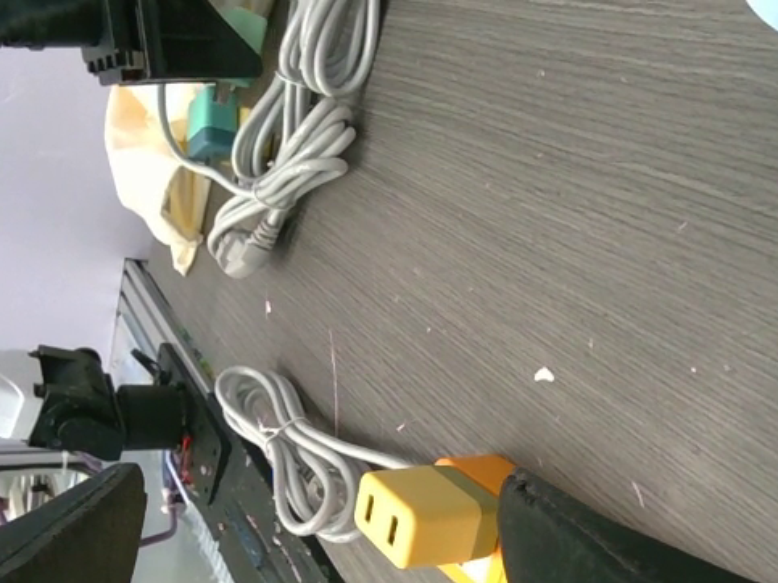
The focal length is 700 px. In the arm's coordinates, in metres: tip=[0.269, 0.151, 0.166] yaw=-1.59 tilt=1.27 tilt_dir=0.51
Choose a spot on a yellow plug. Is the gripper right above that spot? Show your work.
Yellow plug: pixel (426, 511)
Spot straight below the gripper: (717, 472)
Offset right in the image ≈ -0.073 m
Offset up in the image ≈ -0.014 m
Image right, in the arm's axes = (cos(yaw), sin(yaw)) = (cos(-1.59), sin(-1.59)) = (-0.019, -1.000)
Image up, in the arm's axes = (-sin(yaw), cos(yaw)) = (1.000, -0.019)
Move = offset right × image right + offset up × image up = -0.073 × (-0.019, -1.000) + (-0.014) × (1.000, -0.019) = (-0.013, 0.073) m
Target = tip + move = (0.269, 0.151) + (-0.013, 0.073) = (0.256, 0.224) m
Length of the move = √((-0.013)² + 0.073²) = 0.074 m
Lined up (within 0.02 m)? 0.074 ≥ 0.02, so no
